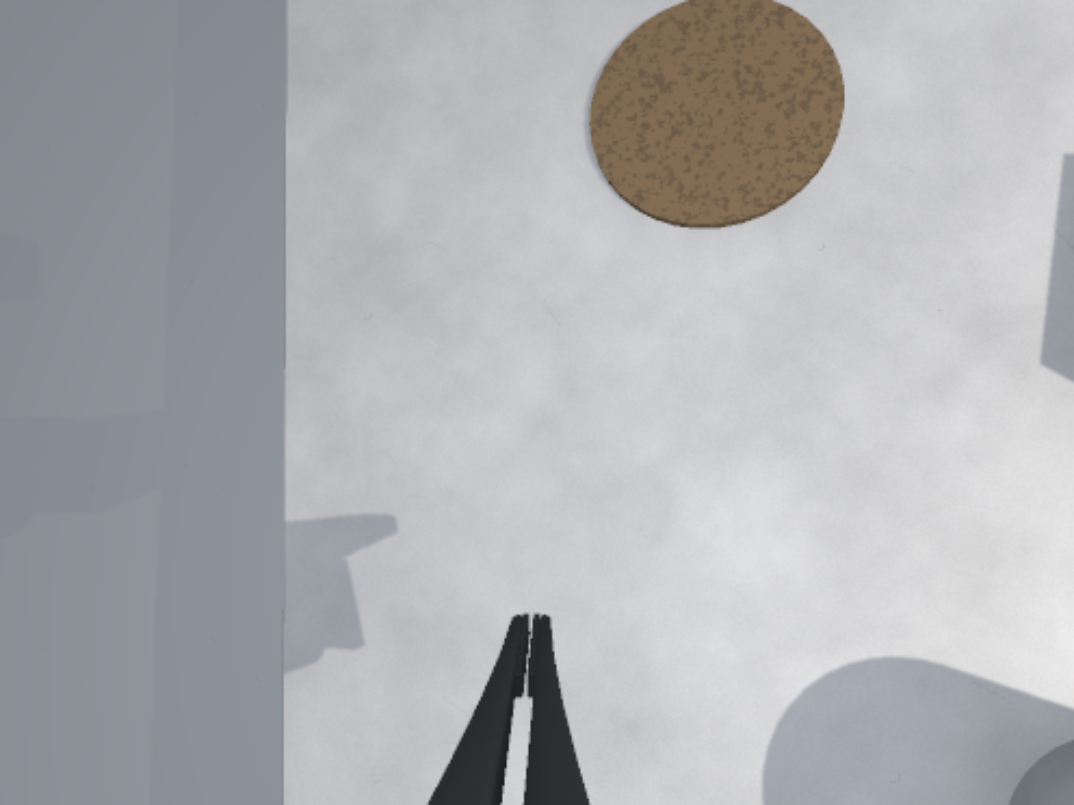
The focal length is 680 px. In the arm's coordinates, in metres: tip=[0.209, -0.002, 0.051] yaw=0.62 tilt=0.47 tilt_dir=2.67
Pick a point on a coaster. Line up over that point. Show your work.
Coaster: at (717, 111)
Where the gripper would land: (602, 592)
Error right in the picture ~ 0.049 m
Error up in the picture ~ 0.195 m
Picture right, in the arm's axes = (cos(yaw), sin(yaw)) = (cos(0.62), sin(0.62)) = (0.814, 0.581)
Picture up, in the arm's axes = (-sin(yaw), cos(yaw)) = (-0.581, 0.814)
Move = error right * picture right + error up * picture up = 0.049 * (0.814, 0.581) + 0.195 * (-0.581, 0.814) = (-0.073, 0.187) m
Target = tip + move = (0.209, -0.002) + (-0.073, 0.187) = (0.136, 0.185) m
Length of the move = sqrt((-0.073)**2 + 0.187**2) = 0.201 m
Already lined up (within 0.02 m)? 0.201 >= 0.02, so no
